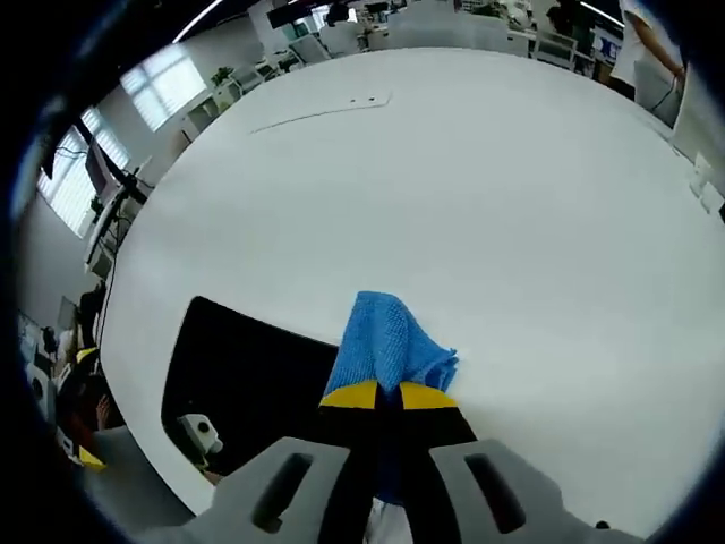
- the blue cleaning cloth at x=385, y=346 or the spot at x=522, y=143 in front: blue cleaning cloth at x=385, y=346
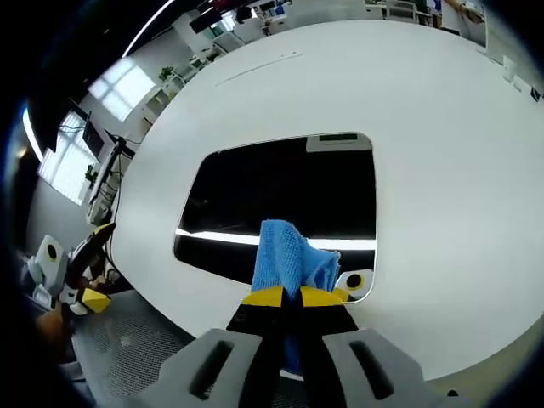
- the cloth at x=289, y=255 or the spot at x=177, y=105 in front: cloth at x=289, y=255
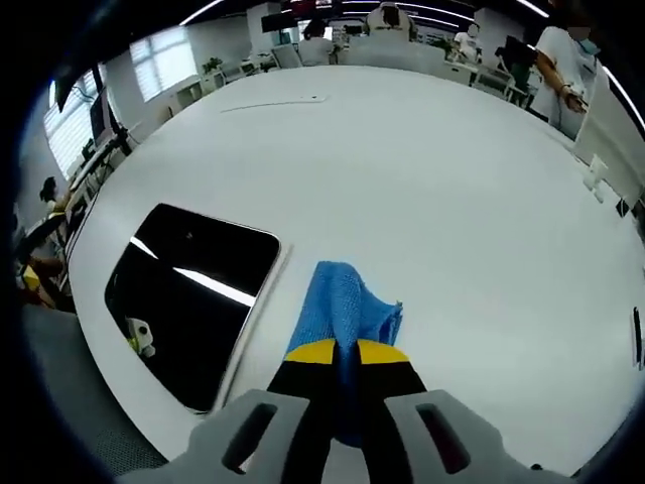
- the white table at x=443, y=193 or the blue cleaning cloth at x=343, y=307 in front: blue cleaning cloth
